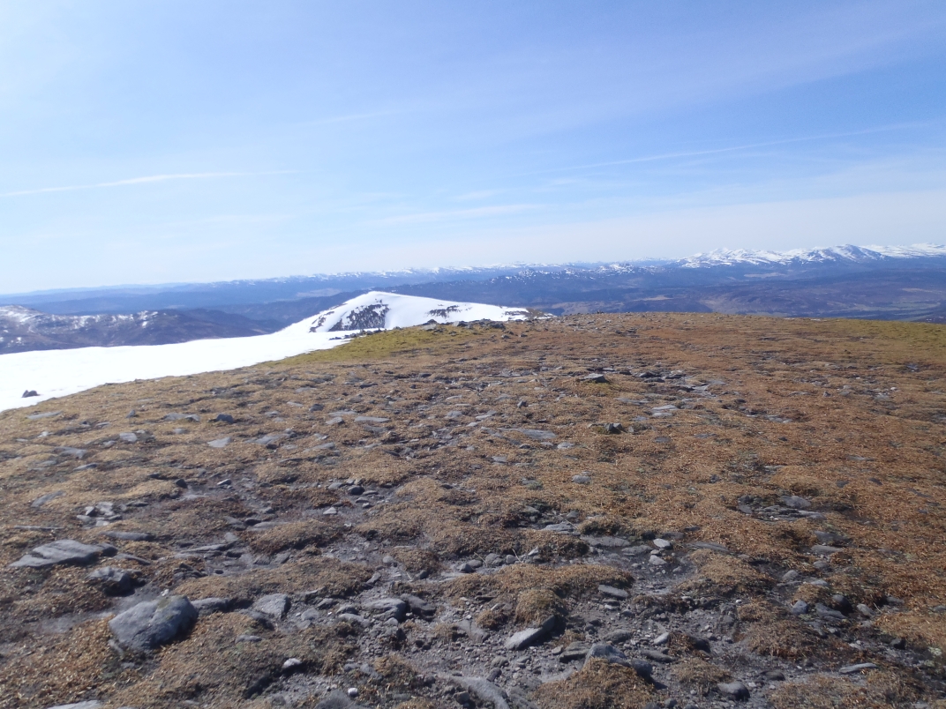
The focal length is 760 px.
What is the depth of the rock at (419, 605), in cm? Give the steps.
Edge pixels: (400, 596), (434, 614)
Real span ~ 19.8 cm
Span in the image = sqrt((434 - 400)**2 + (614 - 596)**2) = 38 px
Distance = focal length * real span / span in the image = 760 * 19.8 / 38 = 396.0 cm
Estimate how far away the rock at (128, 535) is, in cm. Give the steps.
Edge pixels: (100, 533), (155, 537)
Real span ~ 39.1 cm
Span in the image = sqrt((155 - 100)**2 + (537 - 533)**2) = 55 px
Distance = focal length * real span / span in the image = 760 * 39.1 / 55 = 540.3 cm
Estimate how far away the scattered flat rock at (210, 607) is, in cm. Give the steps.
Edge pixels: (195, 608), (234, 601)
Real span ~ 20.8 cm
Span in the image = sqrt((234 - 195)**2 + (608 - 601)**2) = 40 px
Distance = focal length * real span / span in the image = 760 * 20.8 / 40 = 395.2 cm
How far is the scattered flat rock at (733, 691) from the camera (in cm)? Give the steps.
Edge pixels: (718, 691), (747, 688)
Real span ~ 11.2 cm
Span in the image = sqrt((747 - 718)**2 + (691 - 688)**2) = 29 px
Distance = focal length * real span / span in the image = 760 * 11.2 / 29 = 293.5 cm
